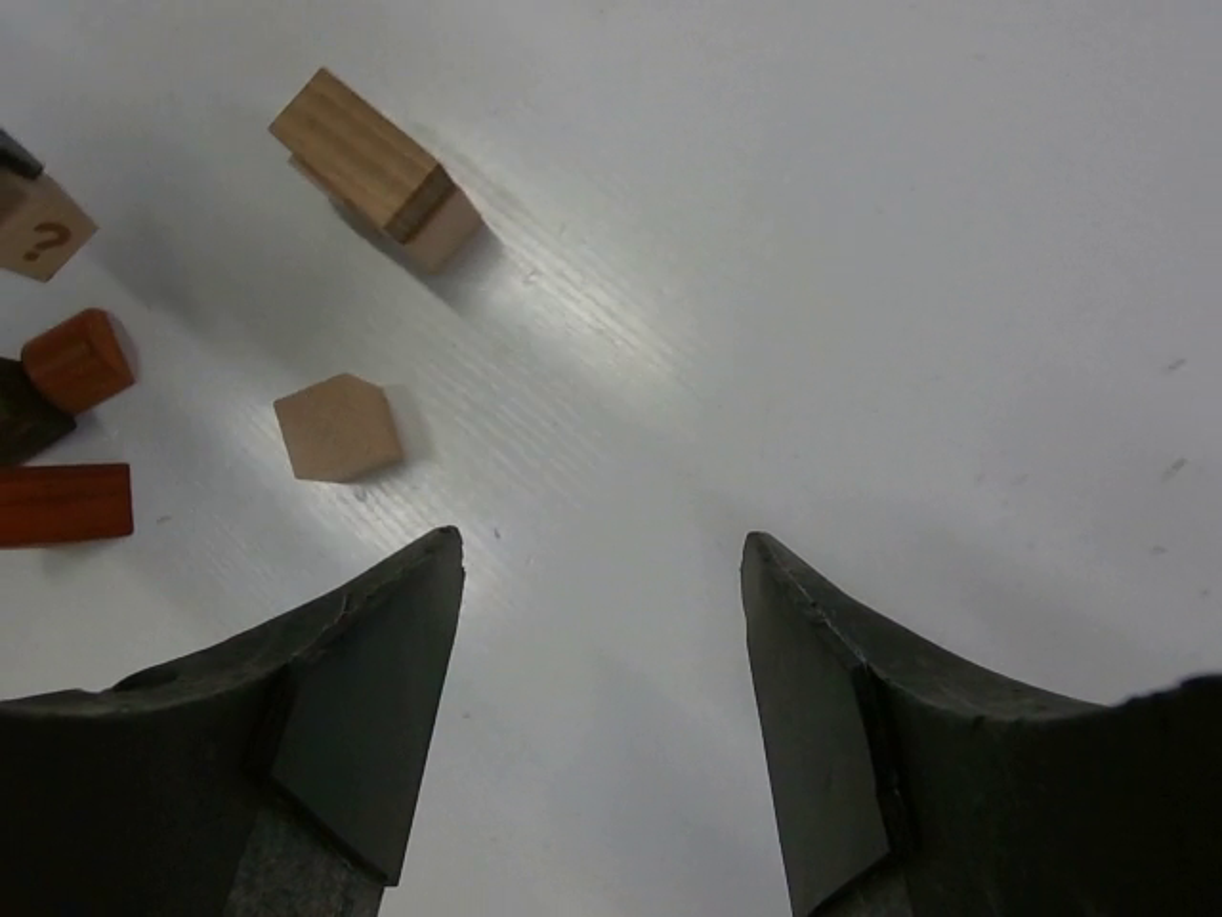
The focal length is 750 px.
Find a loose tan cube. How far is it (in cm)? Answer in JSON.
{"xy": [338, 426], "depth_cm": 26.4}
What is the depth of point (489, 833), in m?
0.273
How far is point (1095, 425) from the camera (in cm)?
26.4
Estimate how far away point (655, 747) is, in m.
0.270
